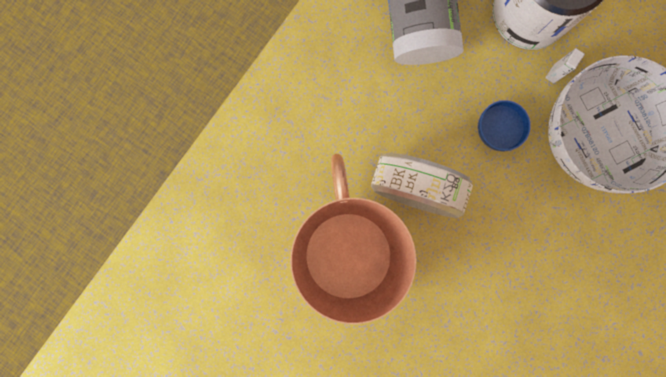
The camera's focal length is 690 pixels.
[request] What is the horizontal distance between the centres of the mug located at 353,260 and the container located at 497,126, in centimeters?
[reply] around 18.9 cm
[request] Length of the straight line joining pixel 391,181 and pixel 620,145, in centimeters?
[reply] around 23.7 cm
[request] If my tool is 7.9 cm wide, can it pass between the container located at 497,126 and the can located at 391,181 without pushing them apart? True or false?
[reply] false
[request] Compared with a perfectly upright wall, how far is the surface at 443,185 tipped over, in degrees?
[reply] around 72 degrees
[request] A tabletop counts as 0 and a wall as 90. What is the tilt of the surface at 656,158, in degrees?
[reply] around 74 degrees
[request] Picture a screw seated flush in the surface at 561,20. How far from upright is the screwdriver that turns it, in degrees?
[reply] around 90 degrees
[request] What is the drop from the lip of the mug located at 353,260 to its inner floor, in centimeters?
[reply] around 11.5 cm
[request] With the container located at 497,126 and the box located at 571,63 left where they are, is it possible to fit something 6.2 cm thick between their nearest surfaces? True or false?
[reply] false
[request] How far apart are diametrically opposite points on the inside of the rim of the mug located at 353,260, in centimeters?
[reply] around 9.4 cm
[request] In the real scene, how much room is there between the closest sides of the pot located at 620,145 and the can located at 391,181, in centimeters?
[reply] around 8.2 cm
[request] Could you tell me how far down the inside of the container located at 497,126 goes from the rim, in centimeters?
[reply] around 1.4 cm
